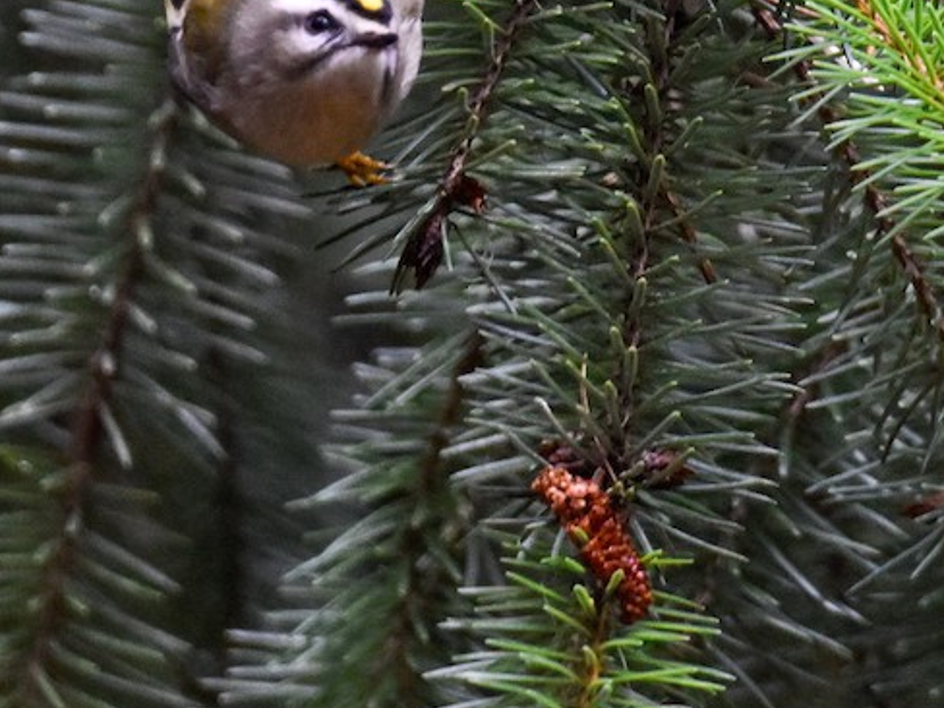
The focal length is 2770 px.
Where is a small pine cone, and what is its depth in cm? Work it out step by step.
Position in the image: (596, 534)
Edges: (550, 465), (647, 614)
Apparent span = sqrt((647 - 550)^2 + (614 - 465)^2) = 178 px
Actual span: about 2.6 cm
Distance from the camera = focal length * actual span / apparent span = 2770 * 2.6 / 178 = 40.5 cm
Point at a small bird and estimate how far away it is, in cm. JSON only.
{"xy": [293, 14], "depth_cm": 50.3}
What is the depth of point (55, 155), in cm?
58.0
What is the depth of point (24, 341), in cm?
56.0
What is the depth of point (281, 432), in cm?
66.6
